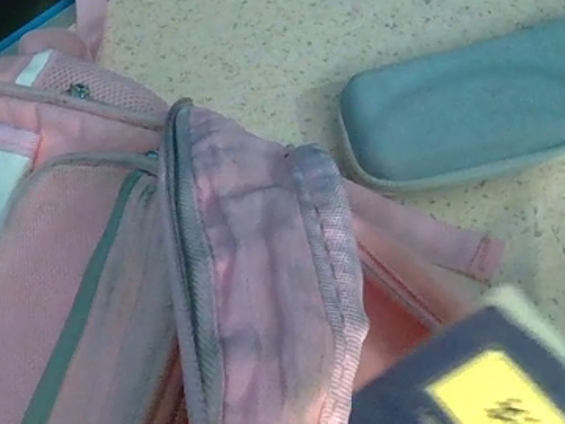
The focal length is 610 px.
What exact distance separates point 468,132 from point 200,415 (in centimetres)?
31.1

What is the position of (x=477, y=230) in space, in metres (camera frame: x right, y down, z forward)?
(0.115, 0.012, 0.382)

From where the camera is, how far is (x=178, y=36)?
1.504ft

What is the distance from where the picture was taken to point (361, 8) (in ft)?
1.487

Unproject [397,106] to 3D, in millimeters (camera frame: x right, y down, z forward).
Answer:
(65, -60, 373)

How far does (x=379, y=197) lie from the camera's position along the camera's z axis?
358 mm

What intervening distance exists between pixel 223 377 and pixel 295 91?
35.4 centimetres

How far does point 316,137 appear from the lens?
0.415 m

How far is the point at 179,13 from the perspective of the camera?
467mm

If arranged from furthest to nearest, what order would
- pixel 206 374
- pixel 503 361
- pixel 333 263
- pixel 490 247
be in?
pixel 490 247, pixel 503 361, pixel 333 263, pixel 206 374

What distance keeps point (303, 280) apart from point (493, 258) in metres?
0.260

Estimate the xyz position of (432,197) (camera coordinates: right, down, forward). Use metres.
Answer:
(0.090, -0.008, 0.393)

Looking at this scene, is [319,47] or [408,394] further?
[319,47]

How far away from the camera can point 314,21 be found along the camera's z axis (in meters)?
0.453

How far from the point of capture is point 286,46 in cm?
44.6

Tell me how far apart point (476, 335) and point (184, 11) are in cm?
35.0

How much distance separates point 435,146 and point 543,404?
193 mm

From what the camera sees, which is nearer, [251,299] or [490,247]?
[251,299]

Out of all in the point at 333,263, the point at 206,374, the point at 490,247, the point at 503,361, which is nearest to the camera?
the point at 206,374

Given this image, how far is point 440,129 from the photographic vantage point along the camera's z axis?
0.368m

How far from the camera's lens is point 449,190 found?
0.394 meters

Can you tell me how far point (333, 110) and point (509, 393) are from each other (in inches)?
10.05

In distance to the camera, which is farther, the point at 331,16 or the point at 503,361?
the point at 331,16
